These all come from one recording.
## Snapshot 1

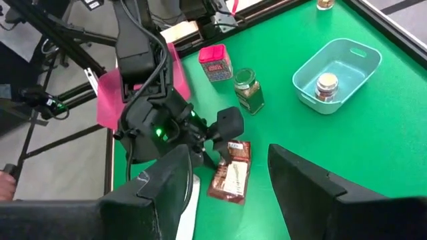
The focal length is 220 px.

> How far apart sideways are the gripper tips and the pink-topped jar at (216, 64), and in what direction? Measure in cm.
The sideways correction needed to align the end effector with the pink-topped jar at (216, 64) is 0.1 centimetres to the left.
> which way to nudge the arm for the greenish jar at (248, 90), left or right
From the hand's current position, the greenish jar at (248, 90) is to the right.
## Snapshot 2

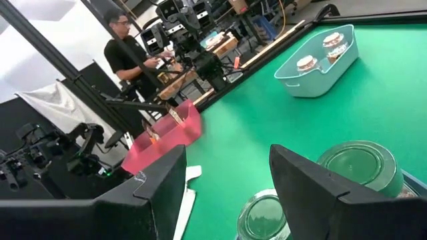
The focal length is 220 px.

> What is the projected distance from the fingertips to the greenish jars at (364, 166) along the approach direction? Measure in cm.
Measured along the approach axis, the fingertips are short of the greenish jars at (364, 166) by 1.2 centimetres.
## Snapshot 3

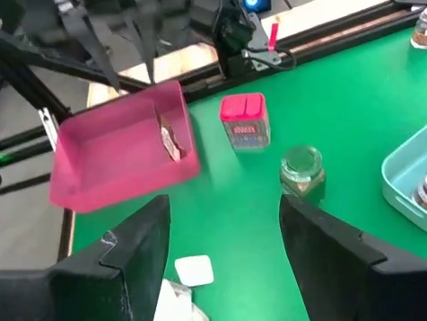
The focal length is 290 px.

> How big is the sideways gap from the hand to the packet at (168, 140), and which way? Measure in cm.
The off-center distance of the packet at (168, 140) from the gripper centerline is 6.6 centimetres to the left.
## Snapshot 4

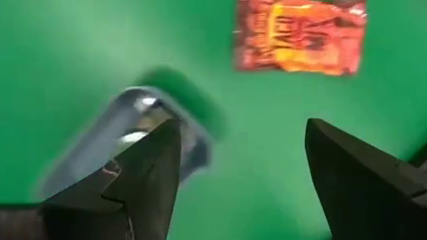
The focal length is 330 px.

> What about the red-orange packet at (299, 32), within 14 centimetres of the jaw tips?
Nope
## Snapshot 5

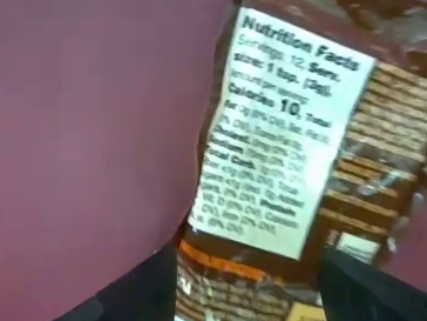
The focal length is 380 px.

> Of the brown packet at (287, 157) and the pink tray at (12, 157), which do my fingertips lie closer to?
Given the brown packet at (287, 157) and the pink tray at (12, 157), the closer one to the gripper is the brown packet.
